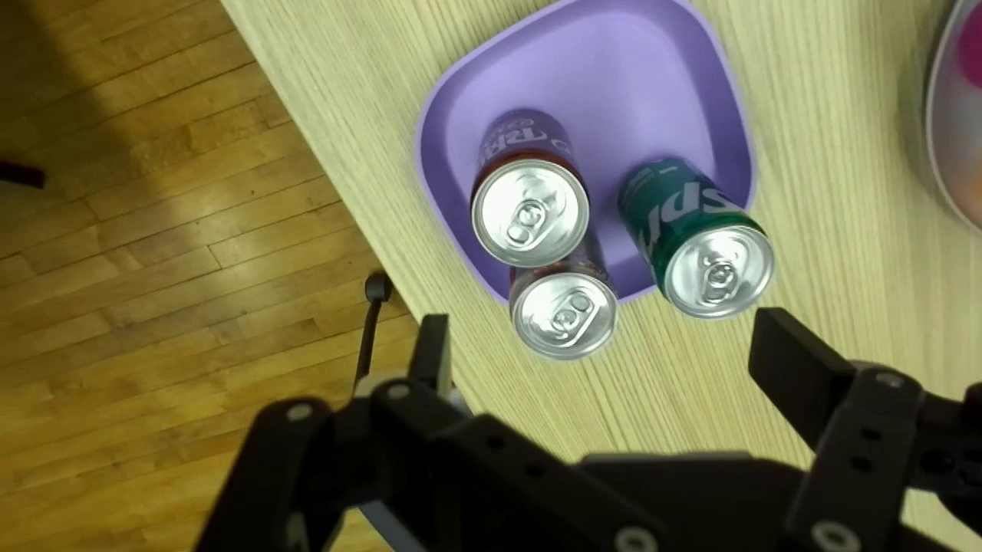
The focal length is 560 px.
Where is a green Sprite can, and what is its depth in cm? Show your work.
Location: (703, 246)
Edges: (654, 278), (728, 200)
Apparent size = √((728 − 654)² + (278 − 200)²) = 108 px
Real size ≈ 5.4 cm
Depth = focal length × real size / apparent size = 560 × 5.4 / 108 = 28.0 cm
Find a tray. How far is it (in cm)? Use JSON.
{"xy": [611, 64], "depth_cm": 33.0}
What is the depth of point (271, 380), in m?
1.41
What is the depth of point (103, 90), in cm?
108.7
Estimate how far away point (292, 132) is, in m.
1.12
